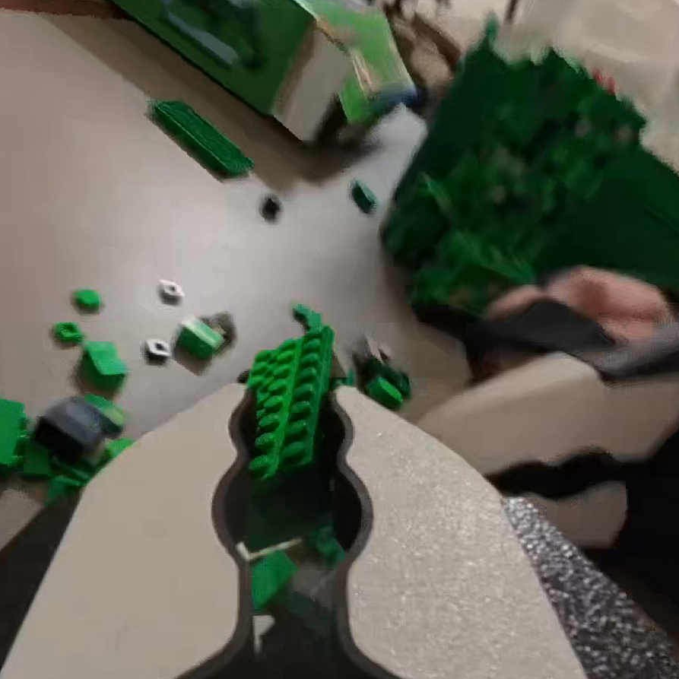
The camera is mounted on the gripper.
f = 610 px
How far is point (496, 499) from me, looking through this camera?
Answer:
About 9.4 cm.
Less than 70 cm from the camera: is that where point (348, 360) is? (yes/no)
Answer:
Yes.
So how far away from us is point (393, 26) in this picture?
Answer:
About 257.0 cm.
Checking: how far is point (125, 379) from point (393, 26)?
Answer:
About 264.0 cm.
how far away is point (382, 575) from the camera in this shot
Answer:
About 7.8 cm.
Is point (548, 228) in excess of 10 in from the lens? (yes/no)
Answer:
Yes.
